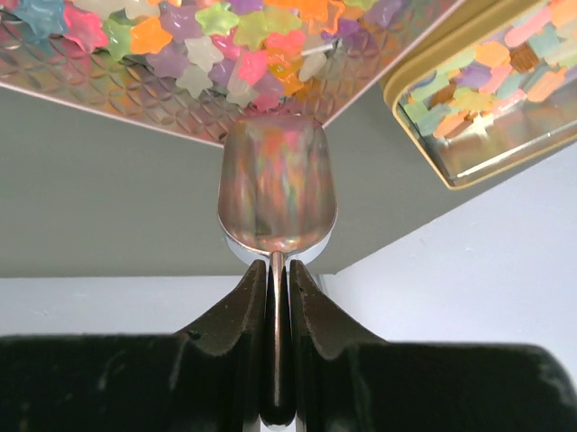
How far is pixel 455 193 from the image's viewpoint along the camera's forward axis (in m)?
0.487

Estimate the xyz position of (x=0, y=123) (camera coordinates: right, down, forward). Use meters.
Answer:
(-0.179, -0.059, 0.217)

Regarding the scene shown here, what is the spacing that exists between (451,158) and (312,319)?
31.0cm

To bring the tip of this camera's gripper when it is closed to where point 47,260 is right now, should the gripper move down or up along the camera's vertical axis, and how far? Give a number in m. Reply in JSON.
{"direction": "down", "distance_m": 0.027}

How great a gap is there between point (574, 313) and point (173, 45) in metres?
0.507

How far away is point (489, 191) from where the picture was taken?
1.665 feet

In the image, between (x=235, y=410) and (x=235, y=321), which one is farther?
(x=235, y=321)

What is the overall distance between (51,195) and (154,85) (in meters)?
0.167

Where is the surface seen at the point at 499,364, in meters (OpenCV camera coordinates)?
(0.020, 0.013, 0.032)

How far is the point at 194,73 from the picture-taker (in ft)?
0.657

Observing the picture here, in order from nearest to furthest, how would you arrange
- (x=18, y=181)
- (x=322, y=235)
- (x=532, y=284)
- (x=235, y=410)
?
(x=235, y=410) < (x=322, y=235) < (x=18, y=181) < (x=532, y=284)

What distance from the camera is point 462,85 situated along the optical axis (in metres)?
0.270

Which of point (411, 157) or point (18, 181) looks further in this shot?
point (411, 157)

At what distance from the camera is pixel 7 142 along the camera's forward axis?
0.231 metres

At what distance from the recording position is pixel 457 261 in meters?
0.534

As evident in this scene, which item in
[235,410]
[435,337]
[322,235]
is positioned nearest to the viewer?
[235,410]

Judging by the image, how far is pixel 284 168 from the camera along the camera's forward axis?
16.2 centimetres

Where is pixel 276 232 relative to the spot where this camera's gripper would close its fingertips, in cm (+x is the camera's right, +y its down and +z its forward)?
(-0.2, -1.4, 0.6)

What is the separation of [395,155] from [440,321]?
1.045 ft

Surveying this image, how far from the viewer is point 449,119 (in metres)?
0.306

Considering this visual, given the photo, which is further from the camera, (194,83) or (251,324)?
(194,83)

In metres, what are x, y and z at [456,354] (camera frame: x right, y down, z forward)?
(0.016, 0.013, 0.033)

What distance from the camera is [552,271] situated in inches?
17.23

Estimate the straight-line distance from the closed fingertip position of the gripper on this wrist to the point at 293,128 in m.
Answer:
0.066

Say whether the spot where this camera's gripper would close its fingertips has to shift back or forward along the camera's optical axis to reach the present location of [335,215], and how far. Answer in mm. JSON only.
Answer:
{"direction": "forward", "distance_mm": 22}

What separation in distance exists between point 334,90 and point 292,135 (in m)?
0.056

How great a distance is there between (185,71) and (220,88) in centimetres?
2.3
